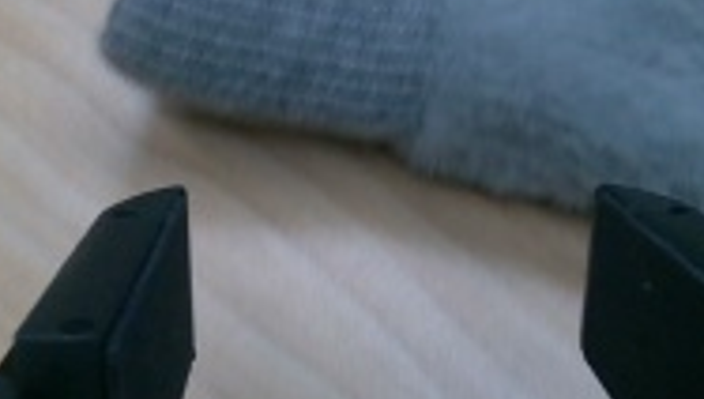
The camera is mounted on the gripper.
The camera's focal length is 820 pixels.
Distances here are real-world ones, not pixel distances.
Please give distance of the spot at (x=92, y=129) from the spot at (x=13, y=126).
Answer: About 0.017 m
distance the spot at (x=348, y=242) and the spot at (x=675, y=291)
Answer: About 0.095 m
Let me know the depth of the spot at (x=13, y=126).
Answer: About 0.175 m
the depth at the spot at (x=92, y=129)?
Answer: About 0.177 m
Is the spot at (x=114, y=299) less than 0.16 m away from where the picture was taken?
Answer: Yep
